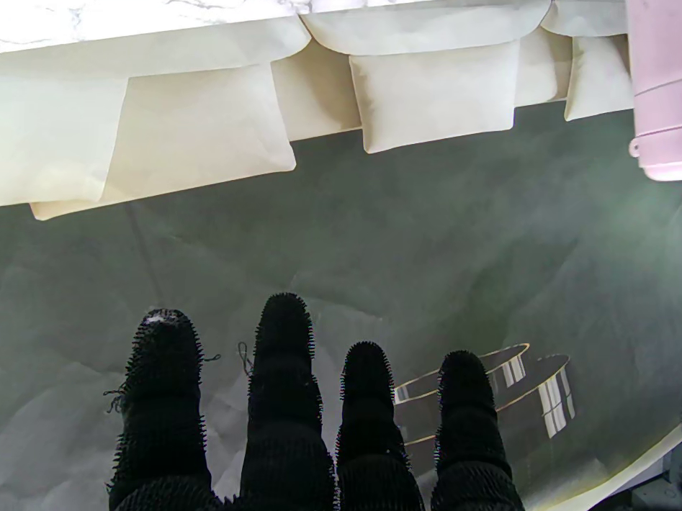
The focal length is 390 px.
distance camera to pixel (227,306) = 59.1 centimeters
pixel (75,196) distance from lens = 50.3 centimeters
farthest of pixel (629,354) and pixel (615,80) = pixel (629,354)
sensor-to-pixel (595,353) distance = 87.2 centimeters
